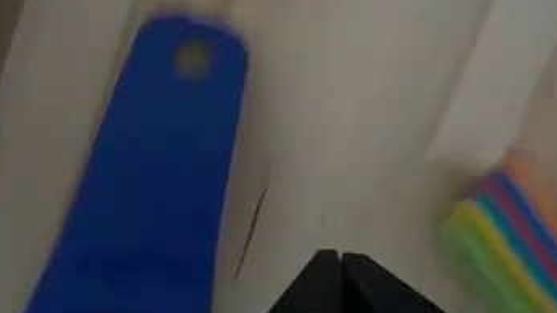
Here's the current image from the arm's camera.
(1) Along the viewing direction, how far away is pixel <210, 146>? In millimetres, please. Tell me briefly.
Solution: Roughly 133 mm.
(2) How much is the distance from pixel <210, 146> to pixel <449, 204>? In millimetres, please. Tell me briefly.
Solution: 72 mm or so.
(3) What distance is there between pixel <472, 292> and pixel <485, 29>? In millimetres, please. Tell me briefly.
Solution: Roughly 77 mm.
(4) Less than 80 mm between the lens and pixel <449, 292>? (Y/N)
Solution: N
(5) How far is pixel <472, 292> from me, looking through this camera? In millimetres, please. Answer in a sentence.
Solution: Pixel <472, 292> sits about 153 mm away.
